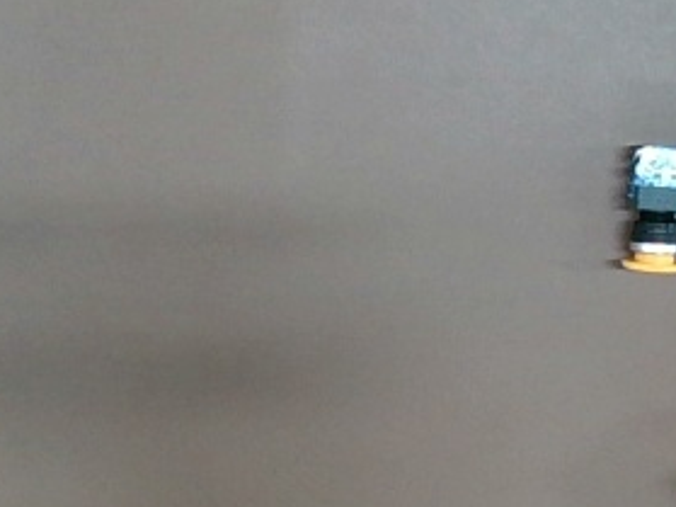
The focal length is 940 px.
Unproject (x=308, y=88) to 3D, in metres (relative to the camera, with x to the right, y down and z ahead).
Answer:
(-0.018, -0.104, 0.593)

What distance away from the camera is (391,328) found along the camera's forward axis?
0.61 metres

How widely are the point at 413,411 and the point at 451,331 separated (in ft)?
0.20

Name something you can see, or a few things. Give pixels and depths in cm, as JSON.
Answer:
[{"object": "yellow-capped button", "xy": [660, 217], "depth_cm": 56.9}]

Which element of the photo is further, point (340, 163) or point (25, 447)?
point (25, 447)

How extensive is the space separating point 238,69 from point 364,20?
0.09m

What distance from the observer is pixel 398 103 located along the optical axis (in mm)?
591

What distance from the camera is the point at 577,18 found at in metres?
0.57

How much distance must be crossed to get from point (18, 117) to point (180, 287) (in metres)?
0.15

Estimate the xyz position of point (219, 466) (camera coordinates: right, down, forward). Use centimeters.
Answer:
(-8.1, 14.5, 64.0)

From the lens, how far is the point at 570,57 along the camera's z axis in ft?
1.89

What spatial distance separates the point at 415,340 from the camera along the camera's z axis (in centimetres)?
61.5

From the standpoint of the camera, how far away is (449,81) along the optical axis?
0.59 m

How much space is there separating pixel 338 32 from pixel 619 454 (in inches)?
13.03

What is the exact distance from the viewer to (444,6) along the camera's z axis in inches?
22.77

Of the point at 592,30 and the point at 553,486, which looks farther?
the point at 553,486

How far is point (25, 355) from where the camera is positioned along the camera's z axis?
0.64 m
